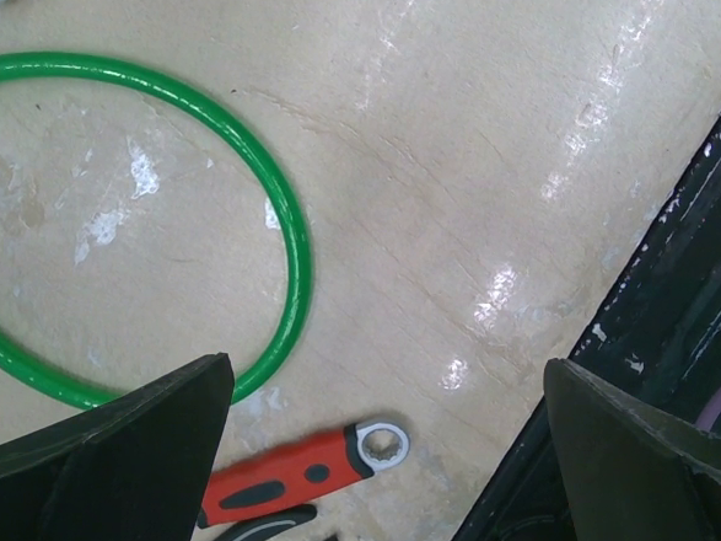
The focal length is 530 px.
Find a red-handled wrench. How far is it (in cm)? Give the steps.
Position in the image: (321, 464)
Edge pixels: (290, 443), (309, 499)
Size in the image = √((309 − 290)² + (499 − 443)²) = 59 px
Real size ≈ 3.5 cm
Distance from the camera = focal length × real size / size in the image = 530 × 3.5 / 59 = 31.4 cm
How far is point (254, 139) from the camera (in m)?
0.258
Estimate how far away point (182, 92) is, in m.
0.249
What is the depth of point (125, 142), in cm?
26.2
